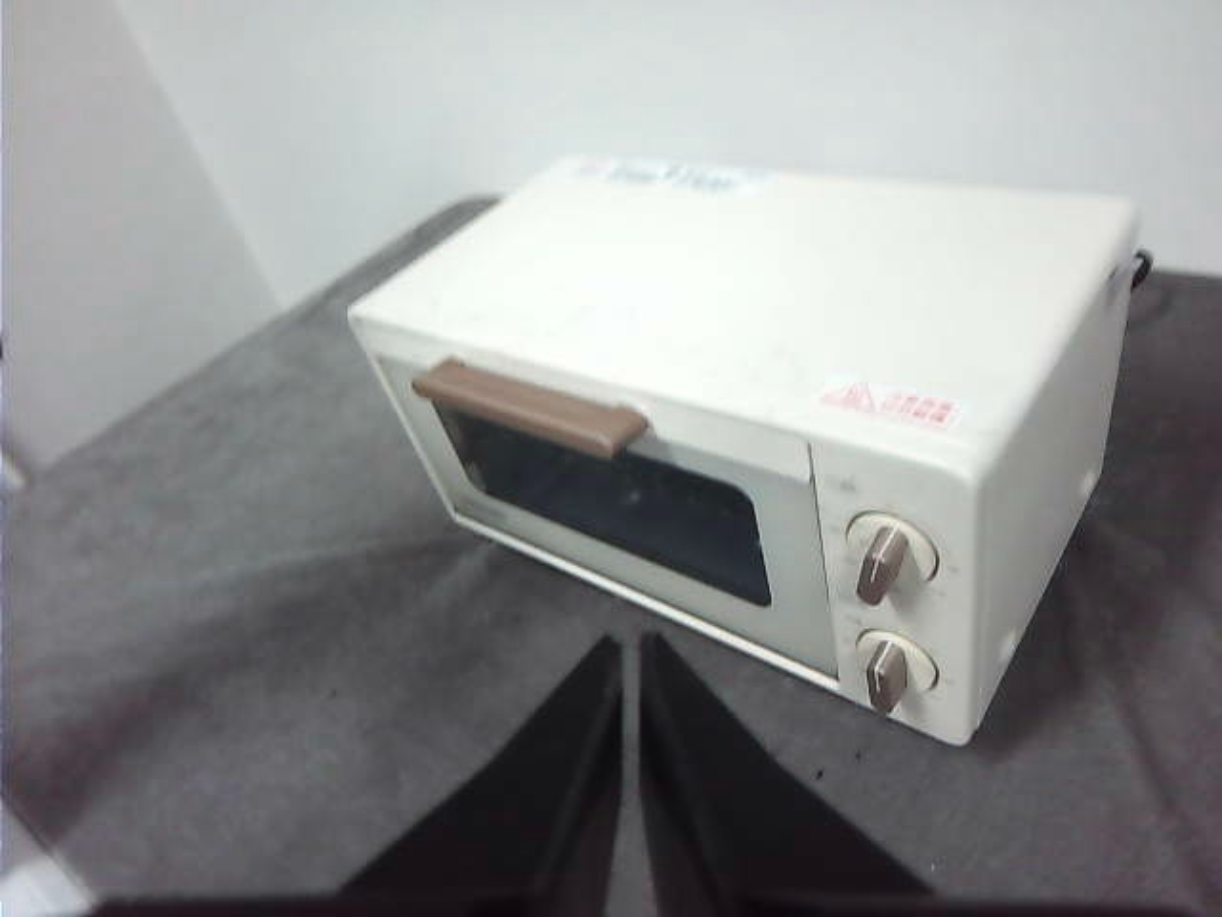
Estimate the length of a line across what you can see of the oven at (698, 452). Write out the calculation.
Physical size ≈ 26.6 cm
Opposite edges: (631, 601), (822, 178)
Size in pixels = √((822 - 631)² + (601 - 178)²) = 464 px
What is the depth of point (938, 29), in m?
0.67
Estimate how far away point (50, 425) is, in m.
1.34
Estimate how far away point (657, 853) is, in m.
0.11
